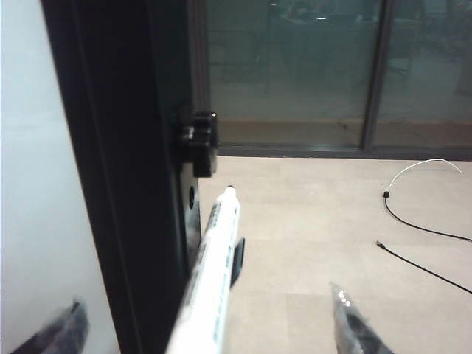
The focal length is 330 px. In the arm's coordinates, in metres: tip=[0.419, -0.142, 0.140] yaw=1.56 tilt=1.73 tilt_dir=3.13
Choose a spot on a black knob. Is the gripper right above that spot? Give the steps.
Black knob: at (198, 141)
Where the gripper would land: (209, 329)
Offset right in the image ≈ -0.005 m
Offset up in the image ≈ 0.029 m
Image right, in the arm's axes = (cos(yaw), sin(yaw)) = (cos(1.56), sin(1.56)) = (0.011, 1.000)
Image up, in the arm's axes = (-sin(yaw), cos(yaw)) = (-1.000, 0.011)
Move = offset right × image right + offset up × image up = -0.005 × (0.011, 1.000) + 0.029 × (-1.000, 0.011) = (-0.029, -0.005) m
Target = tip + move = (0.419, -0.142) + (-0.029, -0.005) = (0.390, -0.147) m
Length of the move = √((-0.029)² + (-0.005)²) = 0.029 m
Lined up (within 0.02 m)? 0.029 ≥ 0.02, so no
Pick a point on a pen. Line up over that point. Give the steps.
Pen: at (210, 276)
Where the gripper would land: (209, 329)
Offset right in the image ≈ -0.002 m
Offset up in the image ≈ 0.022 m
Image right, in the arm's axes = (cos(yaw), sin(yaw)) = (cos(1.56), sin(1.56)) = (0.011, 1.000)
Image up, in the arm's axes = (-sin(yaw), cos(yaw)) = (-1.000, 0.011)
Move = offset right × image right + offset up × image up = -0.002 × (0.011, 1.000) + 0.022 × (-1.000, 0.011) = (-0.022, -0.002) m
Target = tip + move = (0.419, -0.142) + (-0.022, -0.002) = (0.397, -0.144) m
Length of the move = √((-0.022)² + (-0.002)²) = 0.022 m
Already lined up (within 0.02 m)? 0.022 ≥ 0.02, so no
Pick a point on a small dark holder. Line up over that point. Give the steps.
Small dark holder: at (236, 259)
Where the gripper would land: (209, 329)
Offset right in the image ≈ 0.007 m
Offset up in the image ≈ 0.039 m
Image right, in the arm's axes = (cos(yaw), sin(yaw)) = (cos(1.56), sin(1.56)) = (0.011, 1.000)
Image up, in the arm's axes = (-sin(yaw), cos(yaw)) = (-1.000, 0.011)
Move = offset right × image right + offset up × image up = 0.007 × (0.011, 1.000) + 0.039 × (-1.000, 0.011) = (-0.039, 0.007) m
Target = tip + move = (0.419, -0.142) + (-0.039, 0.007) = (0.380, -0.135) m
Length of the move = √((-0.039)² + 0.007²) = 0.040 m
Already lined up (within 0.02 m)? 0.040 ≥ 0.02, so no
